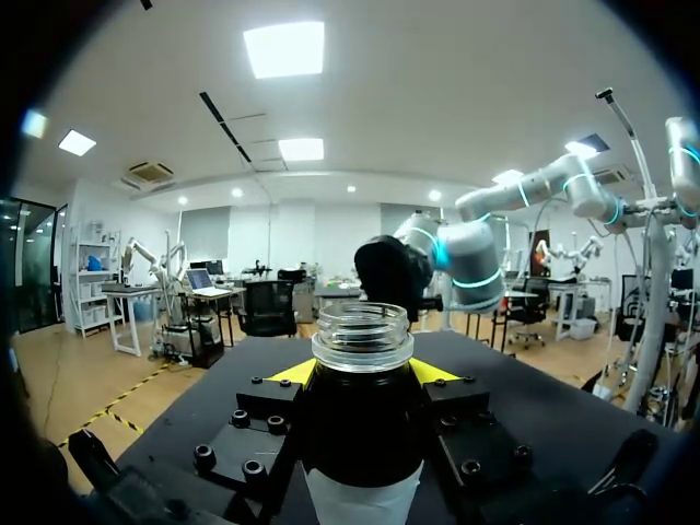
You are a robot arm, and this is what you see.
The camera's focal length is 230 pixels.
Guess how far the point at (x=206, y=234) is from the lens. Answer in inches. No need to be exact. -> 153 inches
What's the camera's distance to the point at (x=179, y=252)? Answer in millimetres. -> 2291 millimetres
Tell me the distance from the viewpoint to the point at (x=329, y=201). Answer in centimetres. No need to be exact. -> 411 centimetres
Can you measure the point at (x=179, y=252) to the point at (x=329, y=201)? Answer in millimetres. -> 2710 millimetres
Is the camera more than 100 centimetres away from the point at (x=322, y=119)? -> yes
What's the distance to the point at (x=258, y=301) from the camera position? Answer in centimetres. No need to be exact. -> 178 centimetres
